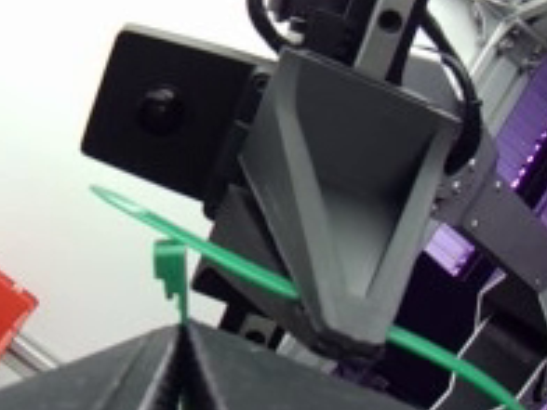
Input: Estimate depth: the point at [523, 51]. Round it. Don't use digits.
Output: thirty-one inches
Input: Let me know the depth of the point at [428, 299]. Round it. Don't use digits.
Output: seventy-four inches
Input: Let me know the depth of the point at [87, 316]. Round it. Don't use digits.
Output: thirty-one inches
